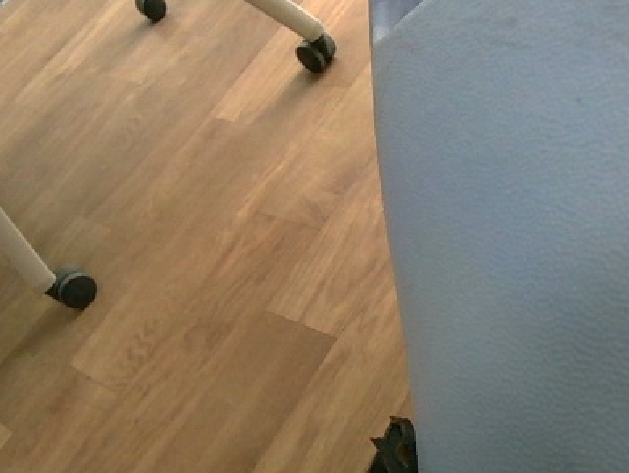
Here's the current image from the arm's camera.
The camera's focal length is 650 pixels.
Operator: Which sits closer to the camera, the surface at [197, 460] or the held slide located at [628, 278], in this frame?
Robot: The held slide located at [628, 278] is closer to the camera.
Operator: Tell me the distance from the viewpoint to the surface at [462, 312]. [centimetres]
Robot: 7.0 centimetres, roughly.
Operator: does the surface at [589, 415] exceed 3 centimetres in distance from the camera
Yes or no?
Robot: Yes.
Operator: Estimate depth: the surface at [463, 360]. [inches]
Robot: It's about 2.8 inches away.
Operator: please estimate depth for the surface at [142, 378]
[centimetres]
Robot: Approximately 79.7 centimetres.
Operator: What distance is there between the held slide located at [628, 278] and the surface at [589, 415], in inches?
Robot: Somewhere around 0.5 inches.
